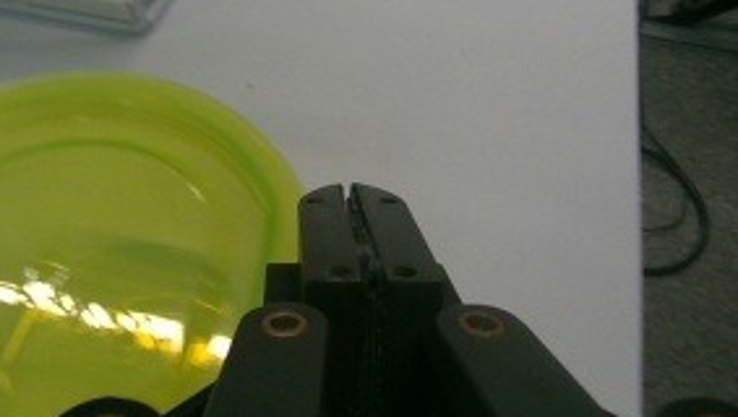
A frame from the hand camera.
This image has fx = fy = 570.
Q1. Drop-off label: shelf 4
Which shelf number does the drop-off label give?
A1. The drop-off label gives shelf 4.

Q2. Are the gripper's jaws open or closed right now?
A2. The gripper's jaws are closed, or very nearly so.

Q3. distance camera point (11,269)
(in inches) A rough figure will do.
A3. 6

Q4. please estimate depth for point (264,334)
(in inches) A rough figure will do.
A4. 3

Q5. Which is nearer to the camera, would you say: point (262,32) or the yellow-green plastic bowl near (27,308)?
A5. yellow-green plastic bowl near (27,308)

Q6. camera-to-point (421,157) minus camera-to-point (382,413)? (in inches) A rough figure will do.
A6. 5

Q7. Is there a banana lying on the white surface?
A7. No, there is no banana on the white surface.

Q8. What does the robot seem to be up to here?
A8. It seems to be moving its gripper over a table near a yellow-green dish, but the exact task isn't clear.

